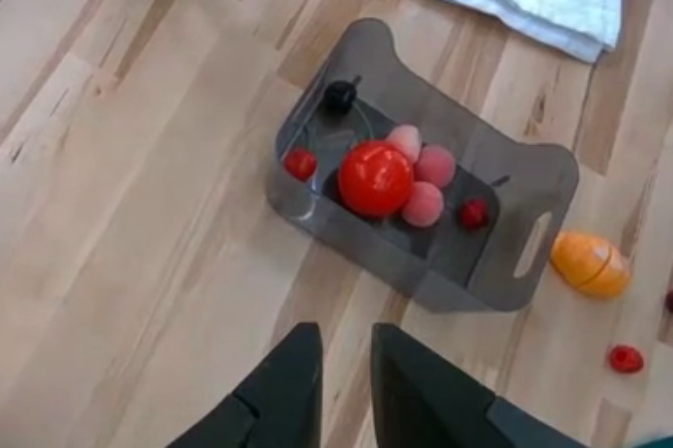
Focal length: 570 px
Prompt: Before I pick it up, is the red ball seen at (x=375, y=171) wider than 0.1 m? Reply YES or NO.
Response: NO.

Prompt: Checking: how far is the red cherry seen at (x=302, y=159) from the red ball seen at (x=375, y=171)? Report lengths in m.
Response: Roughly 0.06 m.

